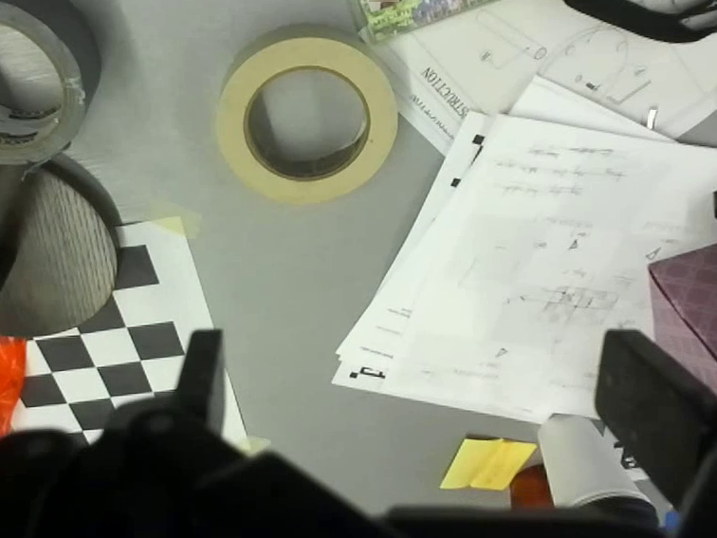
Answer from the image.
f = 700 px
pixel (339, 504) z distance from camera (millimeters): 91
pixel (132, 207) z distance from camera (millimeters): 500
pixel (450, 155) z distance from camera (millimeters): 503
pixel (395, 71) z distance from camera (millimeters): 458
